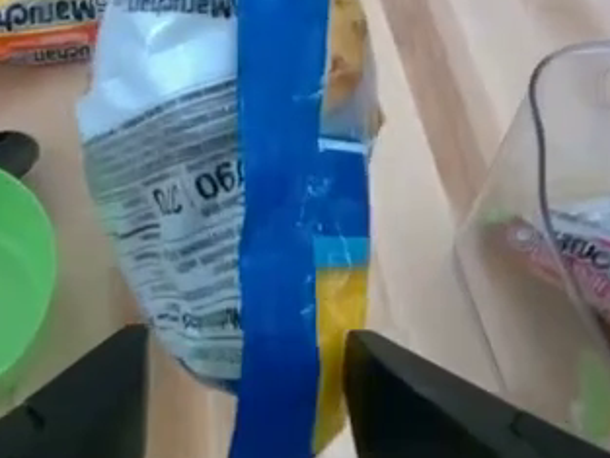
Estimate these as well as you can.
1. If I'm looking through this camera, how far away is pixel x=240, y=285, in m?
0.104 meters, roughly.
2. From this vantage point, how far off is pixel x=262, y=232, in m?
About 0.105 meters.
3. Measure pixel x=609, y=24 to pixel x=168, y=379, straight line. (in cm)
About 34.7 centimeters apart.
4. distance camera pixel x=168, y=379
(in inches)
Pixel x=168, y=379 sits about 10.8 inches away.
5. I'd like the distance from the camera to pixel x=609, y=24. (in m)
0.429 meters.
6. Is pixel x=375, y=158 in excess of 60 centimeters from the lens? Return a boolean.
false
